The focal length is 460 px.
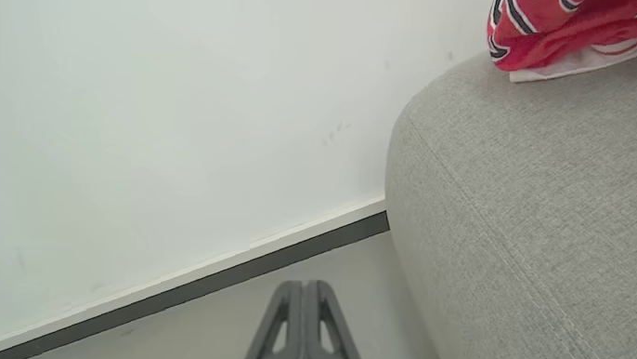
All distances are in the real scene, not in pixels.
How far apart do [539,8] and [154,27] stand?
0.48 metres

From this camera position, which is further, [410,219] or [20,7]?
[20,7]

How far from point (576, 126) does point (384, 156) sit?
1.510 ft

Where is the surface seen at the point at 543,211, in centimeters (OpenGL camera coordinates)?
(12.3, -1.8, -25.2)

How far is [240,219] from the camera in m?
0.76

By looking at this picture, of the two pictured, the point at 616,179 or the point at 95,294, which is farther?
the point at 95,294

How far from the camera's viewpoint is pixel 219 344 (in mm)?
708

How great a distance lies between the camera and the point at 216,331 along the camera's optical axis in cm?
73.5

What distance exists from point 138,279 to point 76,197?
181 millimetres

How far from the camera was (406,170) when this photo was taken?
0.40 meters

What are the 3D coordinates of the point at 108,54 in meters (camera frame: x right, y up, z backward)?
(-0.275, 0.161, -0.617)

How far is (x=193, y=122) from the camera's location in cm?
67.2

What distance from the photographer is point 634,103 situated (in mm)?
269

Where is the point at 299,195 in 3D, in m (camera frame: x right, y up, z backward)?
(-0.034, -0.027, -0.752)

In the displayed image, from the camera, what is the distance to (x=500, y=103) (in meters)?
0.34

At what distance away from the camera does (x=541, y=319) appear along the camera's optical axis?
0.22 meters

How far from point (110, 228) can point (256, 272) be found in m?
0.26

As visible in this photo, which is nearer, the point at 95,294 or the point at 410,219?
the point at 410,219

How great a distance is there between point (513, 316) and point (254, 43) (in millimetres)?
510

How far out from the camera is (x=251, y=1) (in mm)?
613

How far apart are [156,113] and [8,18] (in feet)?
0.66

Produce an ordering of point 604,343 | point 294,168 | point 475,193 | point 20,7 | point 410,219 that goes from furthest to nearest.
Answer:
point 294,168 → point 20,7 → point 410,219 → point 475,193 → point 604,343

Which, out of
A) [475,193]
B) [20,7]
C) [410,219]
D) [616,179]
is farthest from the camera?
[20,7]
